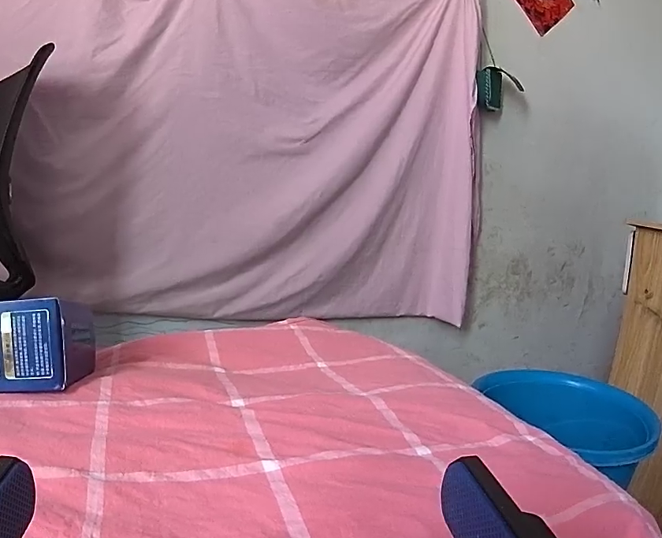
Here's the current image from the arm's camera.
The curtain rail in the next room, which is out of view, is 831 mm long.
Distance of the spot at pixel column 64, row 8 from the lens? Roughly is fine. Don't use digits.
Ninety-seven centimetres
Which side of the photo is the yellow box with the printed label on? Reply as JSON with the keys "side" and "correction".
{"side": "left", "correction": "The box with the printed label is blue, not yellow."}
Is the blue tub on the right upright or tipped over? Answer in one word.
Upright
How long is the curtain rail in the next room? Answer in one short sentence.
The curtain rail in the next room is 831 mm long.
How far does the pink sheet at column 168, row 123 lie from the point of view of this shot? Roughly is fine. Don't use digits.
One hundred eleven centimetres
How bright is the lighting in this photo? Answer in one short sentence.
The room is lit evenly enough to see things clearly, with soft, slightly dim light.
